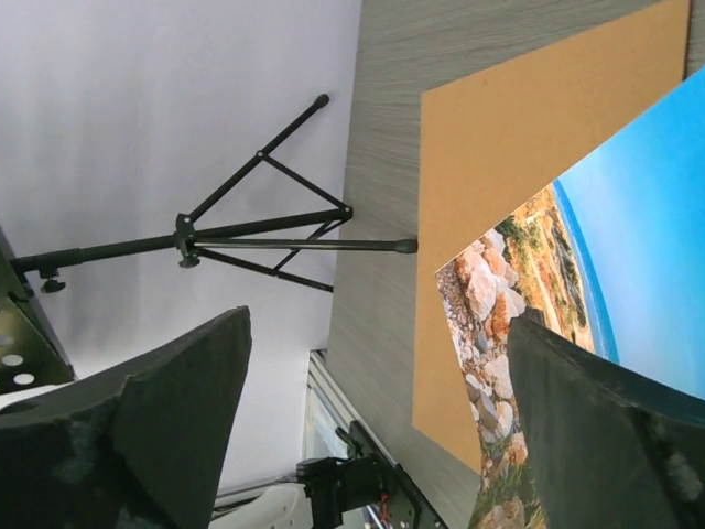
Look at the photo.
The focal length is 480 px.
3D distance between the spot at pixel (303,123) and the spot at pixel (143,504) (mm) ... 749
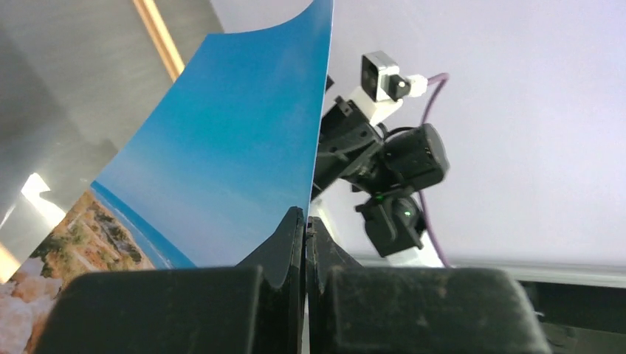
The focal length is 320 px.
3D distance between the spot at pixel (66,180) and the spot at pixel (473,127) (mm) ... 639
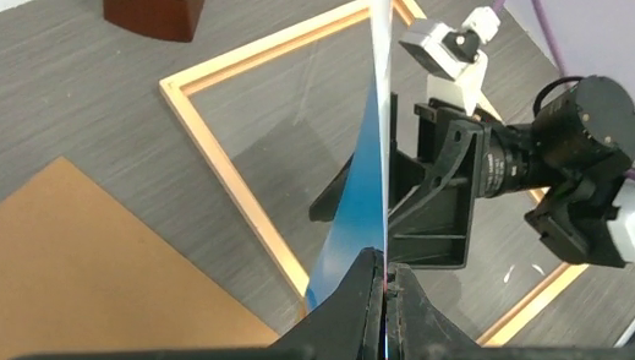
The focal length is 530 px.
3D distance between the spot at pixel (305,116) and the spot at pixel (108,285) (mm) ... 270
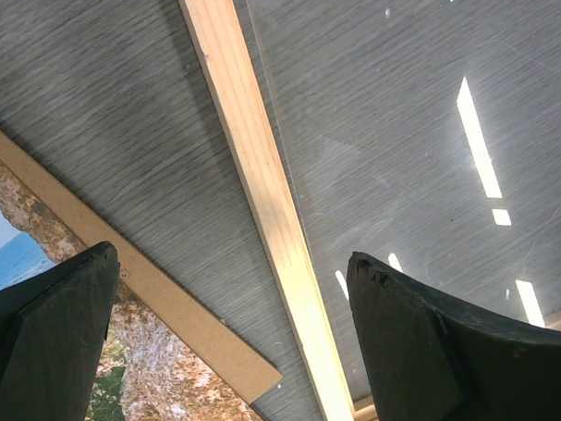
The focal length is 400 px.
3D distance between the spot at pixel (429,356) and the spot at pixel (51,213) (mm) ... 157
